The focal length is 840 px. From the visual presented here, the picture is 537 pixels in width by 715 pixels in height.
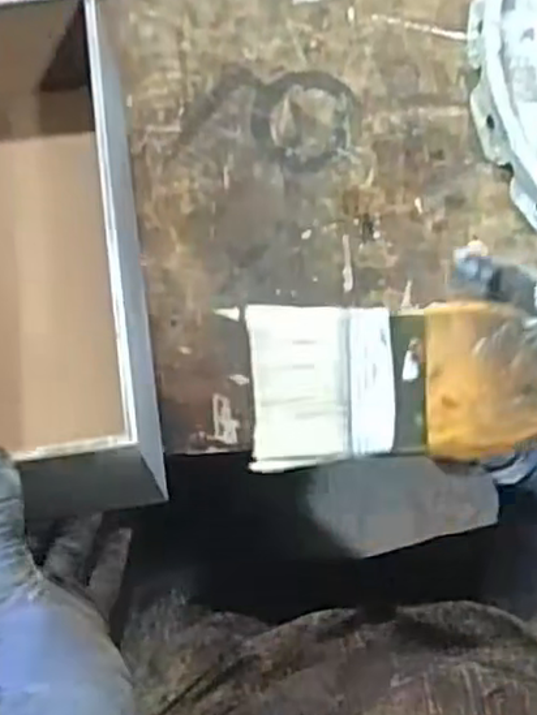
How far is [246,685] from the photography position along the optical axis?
46.7cm

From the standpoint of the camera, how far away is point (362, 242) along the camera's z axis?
0.493 m

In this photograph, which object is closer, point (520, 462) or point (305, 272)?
point (520, 462)

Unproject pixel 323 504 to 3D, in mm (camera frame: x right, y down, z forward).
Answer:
(70, 185, 1020)

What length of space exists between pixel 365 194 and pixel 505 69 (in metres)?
0.101

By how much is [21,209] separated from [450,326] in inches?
11.13

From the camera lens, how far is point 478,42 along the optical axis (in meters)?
0.514

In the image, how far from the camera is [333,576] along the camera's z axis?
0.624m

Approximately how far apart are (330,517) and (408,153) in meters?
0.598

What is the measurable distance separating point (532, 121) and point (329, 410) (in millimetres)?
289

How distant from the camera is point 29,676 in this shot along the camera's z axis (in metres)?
0.296

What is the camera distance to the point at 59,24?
1.666ft

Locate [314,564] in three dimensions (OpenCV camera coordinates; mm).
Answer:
(36, 159, 621)

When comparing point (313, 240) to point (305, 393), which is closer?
point (305, 393)

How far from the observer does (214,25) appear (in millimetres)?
540

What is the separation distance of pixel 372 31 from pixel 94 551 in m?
0.341

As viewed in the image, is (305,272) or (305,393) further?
(305,272)

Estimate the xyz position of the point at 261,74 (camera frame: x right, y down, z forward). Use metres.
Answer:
(-0.002, -0.157, 0.528)

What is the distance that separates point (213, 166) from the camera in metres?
0.513

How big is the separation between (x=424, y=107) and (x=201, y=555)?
331mm

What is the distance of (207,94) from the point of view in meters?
0.528
